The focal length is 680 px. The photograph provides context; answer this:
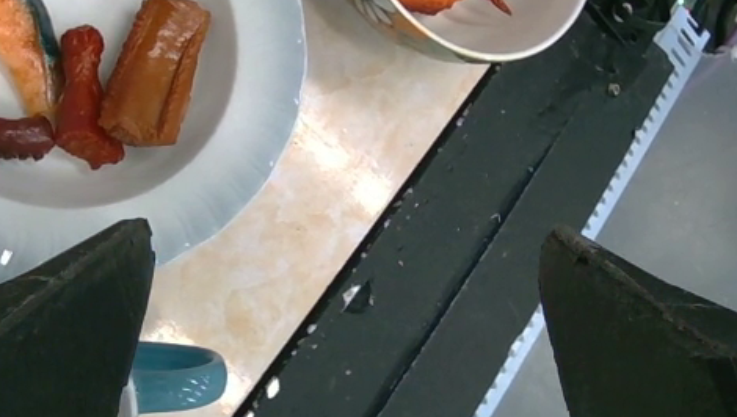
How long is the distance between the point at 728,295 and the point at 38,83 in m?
0.485

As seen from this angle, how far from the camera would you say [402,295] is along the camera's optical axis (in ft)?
1.272

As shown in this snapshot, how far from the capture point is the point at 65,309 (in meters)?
0.104

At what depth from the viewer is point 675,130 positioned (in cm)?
49.2

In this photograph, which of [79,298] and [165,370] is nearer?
[79,298]

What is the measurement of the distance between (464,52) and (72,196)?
0.189 m

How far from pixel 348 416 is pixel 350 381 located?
18mm

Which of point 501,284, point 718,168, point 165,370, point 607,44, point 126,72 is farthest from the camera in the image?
point 718,168

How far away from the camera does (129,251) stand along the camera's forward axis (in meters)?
0.133

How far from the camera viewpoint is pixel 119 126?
27.9cm

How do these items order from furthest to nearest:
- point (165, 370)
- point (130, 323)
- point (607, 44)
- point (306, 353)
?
point (607, 44) → point (306, 353) → point (165, 370) → point (130, 323)

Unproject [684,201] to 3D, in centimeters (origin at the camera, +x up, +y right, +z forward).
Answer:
(0.6, 22.6, 49.5)

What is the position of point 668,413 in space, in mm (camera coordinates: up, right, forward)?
(-27, 40, 94)

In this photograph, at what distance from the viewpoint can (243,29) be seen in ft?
1.010

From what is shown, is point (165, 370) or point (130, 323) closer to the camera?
point (130, 323)

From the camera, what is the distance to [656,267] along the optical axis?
48.1 cm

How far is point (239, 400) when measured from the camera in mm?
347

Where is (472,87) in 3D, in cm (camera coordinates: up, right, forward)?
(7.4, 6.3, 41.3)

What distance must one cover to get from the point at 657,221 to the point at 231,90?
32.4cm

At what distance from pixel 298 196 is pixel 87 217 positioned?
4.53 inches

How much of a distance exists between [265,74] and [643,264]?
0.305 m

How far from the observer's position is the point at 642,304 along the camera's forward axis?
10.2 cm

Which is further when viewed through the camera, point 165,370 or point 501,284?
point 501,284
